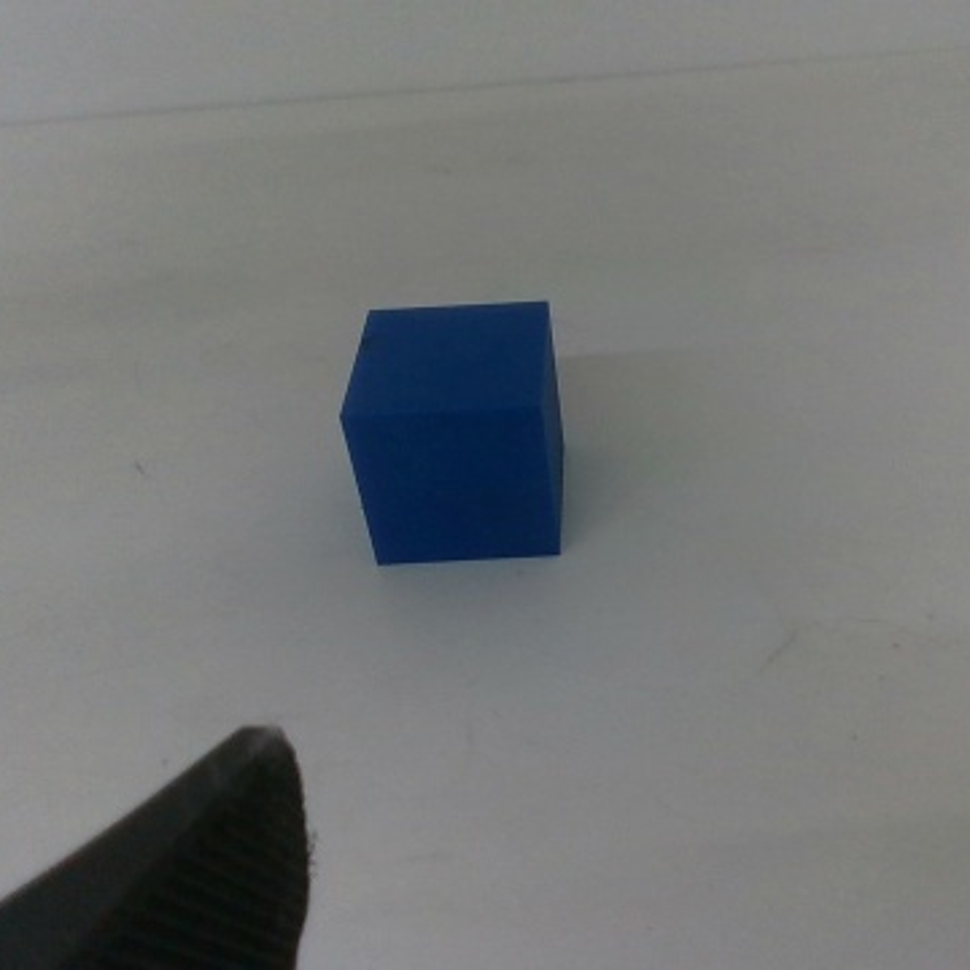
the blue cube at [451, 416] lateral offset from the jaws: left: 5 cm
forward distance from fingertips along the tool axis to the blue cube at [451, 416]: 19 cm
